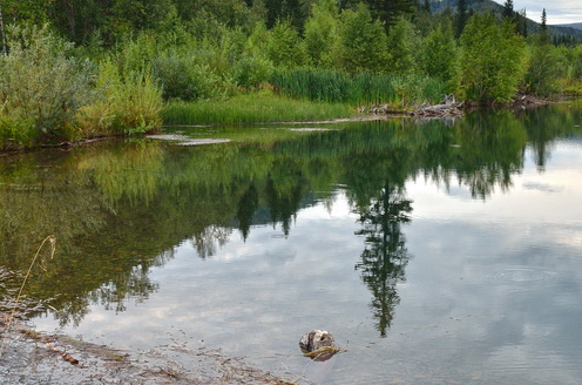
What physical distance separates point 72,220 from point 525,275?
6.46 metres

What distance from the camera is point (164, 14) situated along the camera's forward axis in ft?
148

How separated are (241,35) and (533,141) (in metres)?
25.4

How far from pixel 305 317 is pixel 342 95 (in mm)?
30711

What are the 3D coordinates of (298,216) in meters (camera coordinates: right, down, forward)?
(0.13, 0.39, 11.39)

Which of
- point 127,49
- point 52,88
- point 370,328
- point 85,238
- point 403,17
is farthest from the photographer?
point 403,17

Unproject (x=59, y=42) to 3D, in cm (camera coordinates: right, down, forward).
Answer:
(-786, -508, 2417)

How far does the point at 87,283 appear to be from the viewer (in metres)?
7.43

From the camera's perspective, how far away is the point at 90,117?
21.5 m

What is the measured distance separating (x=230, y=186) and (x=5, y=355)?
879 centimetres

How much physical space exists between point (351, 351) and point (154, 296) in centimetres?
235

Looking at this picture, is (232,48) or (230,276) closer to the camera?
(230,276)

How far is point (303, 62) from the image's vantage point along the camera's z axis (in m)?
44.9

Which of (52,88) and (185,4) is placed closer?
(52,88)

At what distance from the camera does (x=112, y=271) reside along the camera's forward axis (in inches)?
310

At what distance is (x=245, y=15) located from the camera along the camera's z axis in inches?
2509

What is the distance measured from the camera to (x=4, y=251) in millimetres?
8545

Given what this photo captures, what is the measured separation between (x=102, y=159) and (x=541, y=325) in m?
13.6

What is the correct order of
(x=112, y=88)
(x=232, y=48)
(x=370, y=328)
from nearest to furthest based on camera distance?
(x=370, y=328) → (x=112, y=88) → (x=232, y=48)

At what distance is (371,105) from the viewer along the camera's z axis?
124 ft

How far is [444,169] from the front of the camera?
1688 cm

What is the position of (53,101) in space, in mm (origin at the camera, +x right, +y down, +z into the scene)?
(-6427, -2459, 19230)

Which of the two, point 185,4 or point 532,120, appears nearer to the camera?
point 532,120
